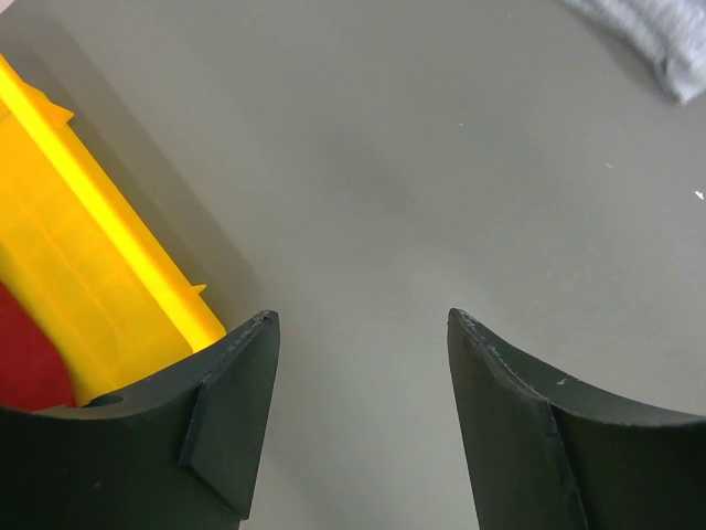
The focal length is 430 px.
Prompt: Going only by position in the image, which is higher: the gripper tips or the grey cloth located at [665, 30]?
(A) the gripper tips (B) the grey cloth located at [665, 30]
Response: B

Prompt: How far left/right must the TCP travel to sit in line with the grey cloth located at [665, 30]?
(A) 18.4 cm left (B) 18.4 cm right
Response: B

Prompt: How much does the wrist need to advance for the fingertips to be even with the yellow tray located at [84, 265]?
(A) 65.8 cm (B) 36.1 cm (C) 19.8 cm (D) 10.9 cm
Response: D

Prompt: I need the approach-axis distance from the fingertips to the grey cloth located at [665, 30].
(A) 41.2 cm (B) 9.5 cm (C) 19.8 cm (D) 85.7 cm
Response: C

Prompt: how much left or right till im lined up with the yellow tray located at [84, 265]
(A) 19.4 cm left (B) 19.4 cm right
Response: A

